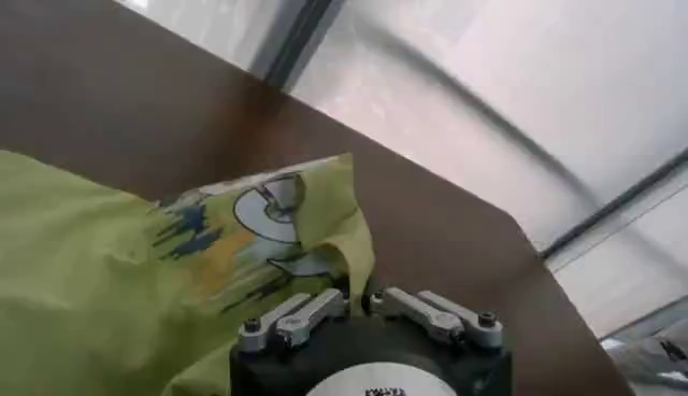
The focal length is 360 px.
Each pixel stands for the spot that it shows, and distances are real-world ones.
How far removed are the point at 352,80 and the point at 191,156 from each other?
0.52 metres

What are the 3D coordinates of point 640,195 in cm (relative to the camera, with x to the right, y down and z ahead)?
(81.8, -0.8, 96.4)

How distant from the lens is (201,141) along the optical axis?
1.222 feet

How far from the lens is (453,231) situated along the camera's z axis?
1.878 feet

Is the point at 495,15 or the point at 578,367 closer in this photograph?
the point at 578,367

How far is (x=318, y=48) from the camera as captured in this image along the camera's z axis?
0.73 m

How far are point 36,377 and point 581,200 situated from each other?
1.27m

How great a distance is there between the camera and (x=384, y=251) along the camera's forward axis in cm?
42.8

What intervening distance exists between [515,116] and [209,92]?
29.95 inches

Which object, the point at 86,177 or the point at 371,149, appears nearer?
the point at 86,177

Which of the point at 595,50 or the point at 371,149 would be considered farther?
the point at 595,50

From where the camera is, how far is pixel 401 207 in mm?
532

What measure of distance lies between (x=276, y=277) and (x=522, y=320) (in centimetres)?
42.6

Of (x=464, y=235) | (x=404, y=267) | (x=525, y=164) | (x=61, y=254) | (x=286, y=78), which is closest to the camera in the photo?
(x=61, y=254)

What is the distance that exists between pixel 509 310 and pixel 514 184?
0.64 m

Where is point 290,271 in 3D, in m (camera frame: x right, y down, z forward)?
(-0.034, 0.048, 0.234)

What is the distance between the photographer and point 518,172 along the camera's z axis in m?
1.02

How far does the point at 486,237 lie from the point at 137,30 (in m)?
0.62

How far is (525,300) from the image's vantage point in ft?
1.80

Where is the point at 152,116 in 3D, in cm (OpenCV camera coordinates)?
(-19.2, -8.2, 35.6)

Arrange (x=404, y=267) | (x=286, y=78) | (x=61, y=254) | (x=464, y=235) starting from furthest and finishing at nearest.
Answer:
1. (x=286, y=78)
2. (x=464, y=235)
3. (x=404, y=267)
4. (x=61, y=254)

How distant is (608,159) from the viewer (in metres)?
0.98

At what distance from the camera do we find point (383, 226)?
465mm
